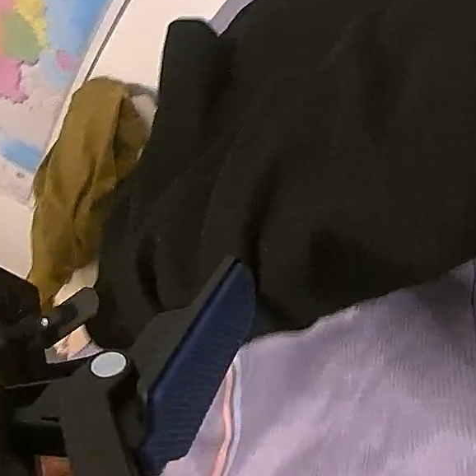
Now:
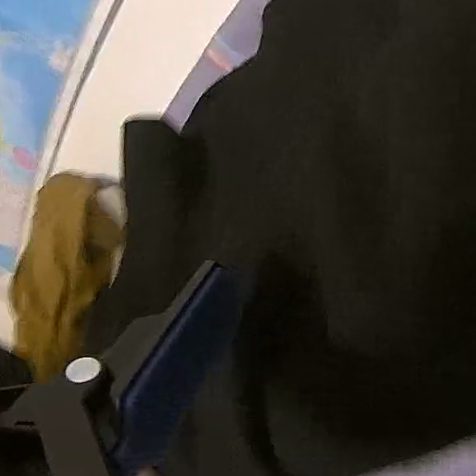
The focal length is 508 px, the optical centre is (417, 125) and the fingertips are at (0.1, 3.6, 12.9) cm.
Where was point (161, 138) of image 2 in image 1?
[201, 40]
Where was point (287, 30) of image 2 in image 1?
out of view
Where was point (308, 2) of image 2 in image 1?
out of view
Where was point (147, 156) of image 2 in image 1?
[185, 55]
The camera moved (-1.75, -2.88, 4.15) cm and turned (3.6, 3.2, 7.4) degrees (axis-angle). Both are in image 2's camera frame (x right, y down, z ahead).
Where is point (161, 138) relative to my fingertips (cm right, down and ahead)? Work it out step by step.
Match in image 1: (201, 40)
Lens distortion: too large to triangulate
Depth by eye ≈ 26.8 cm
Right of the camera ≈ -14.8 cm
Down from the camera ≈ 0.8 cm
Offset = (right, down, depth) - fingertips = (-14.8, 0.8, 26.8) - (0.1, 3.6, 12.9) = (-14.9, -2.8, 13.9) cm
Between the fingers? no
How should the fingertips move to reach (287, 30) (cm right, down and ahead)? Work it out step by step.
Match in image 1: out of view, so can't triangulate
Depth by eye ≈ 27.7 cm
Right of the camera ≈ -7.3 cm
Down from the camera ≈ -5.4 cm
Offset = (right, down, depth) - fingertips = (-7.3, -5.4, 27.7) - (0.1, 3.6, 12.9) = (-7.4, -9.0, 14.8) cm
Between the fingers? no
